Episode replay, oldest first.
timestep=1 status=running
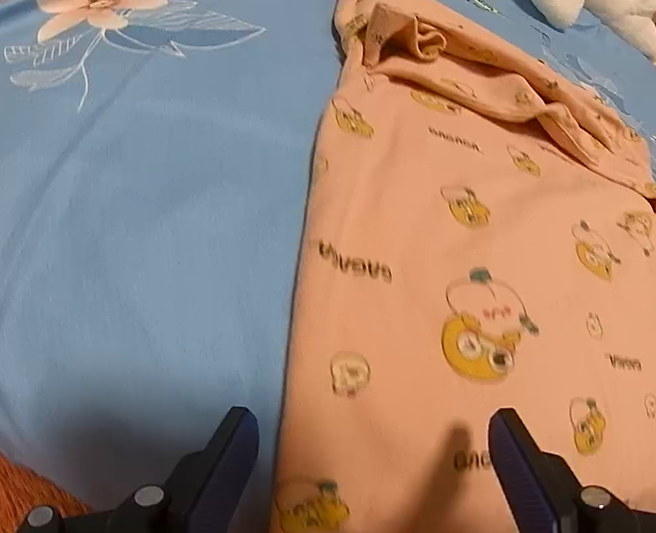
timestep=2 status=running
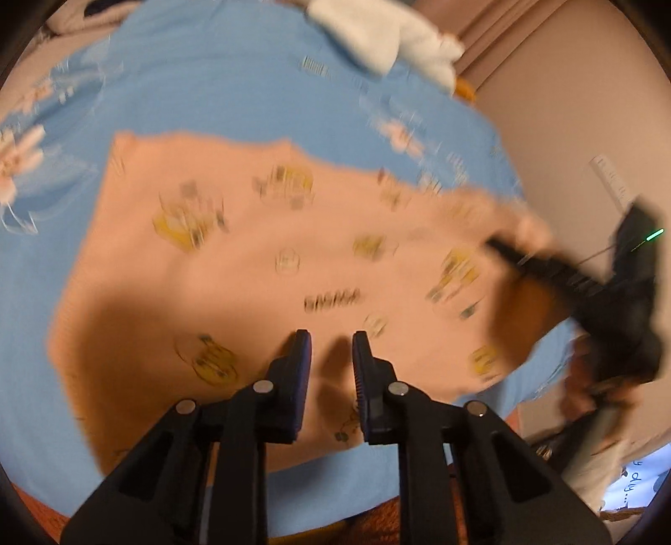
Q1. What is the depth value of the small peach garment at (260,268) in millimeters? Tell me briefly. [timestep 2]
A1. 126 mm.

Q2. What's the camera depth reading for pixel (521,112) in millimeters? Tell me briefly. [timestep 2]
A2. That's 937 mm.

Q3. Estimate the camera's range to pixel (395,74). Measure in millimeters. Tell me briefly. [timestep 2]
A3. Close to 471 mm.

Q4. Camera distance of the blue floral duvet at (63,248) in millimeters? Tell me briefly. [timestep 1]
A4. I'd say 121 mm.

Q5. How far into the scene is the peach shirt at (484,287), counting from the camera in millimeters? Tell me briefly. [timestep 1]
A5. Roughly 151 mm from the viewpoint.

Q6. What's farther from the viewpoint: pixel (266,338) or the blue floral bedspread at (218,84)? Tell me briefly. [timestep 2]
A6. The blue floral bedspread at (218,84) is more distant.

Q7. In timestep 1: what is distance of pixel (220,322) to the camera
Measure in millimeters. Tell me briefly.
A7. I'd say 124 mm.

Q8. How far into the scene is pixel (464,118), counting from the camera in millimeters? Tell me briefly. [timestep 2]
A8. Its depth is about 583 mm.

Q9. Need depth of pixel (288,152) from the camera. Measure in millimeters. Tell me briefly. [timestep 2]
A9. Depth: 184 mm.

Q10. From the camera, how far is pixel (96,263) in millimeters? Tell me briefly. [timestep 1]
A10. About 122 mm from the camera.

